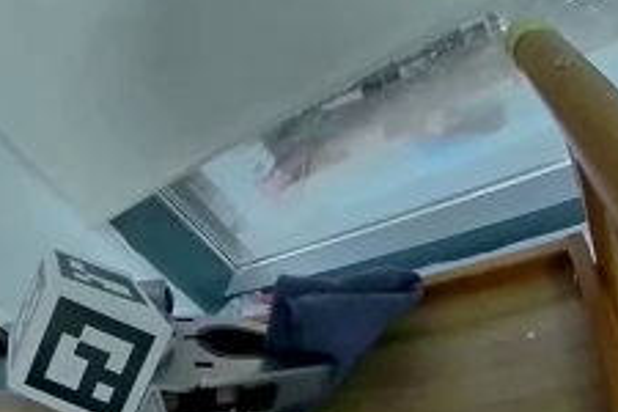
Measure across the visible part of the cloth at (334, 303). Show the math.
True span ~ 6.2 cm
Opposite edges: (307, 278), (373, 341)
Span in the image = sqrt((373 - 307)**2 + (341 - 278)**2) = 91 px
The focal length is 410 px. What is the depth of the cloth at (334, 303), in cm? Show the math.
Distance from the camera = focal length * true span / span in the image = 410 * 6.2 / 91 = 27.9 cm
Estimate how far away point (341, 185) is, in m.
0.890
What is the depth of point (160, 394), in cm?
20.6
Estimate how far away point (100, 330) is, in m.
0.193
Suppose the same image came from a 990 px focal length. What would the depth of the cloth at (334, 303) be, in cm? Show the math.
Distance from the camera = focal length * true span / span in the image = 990 * 6.2 / 91 = 67.5 cm
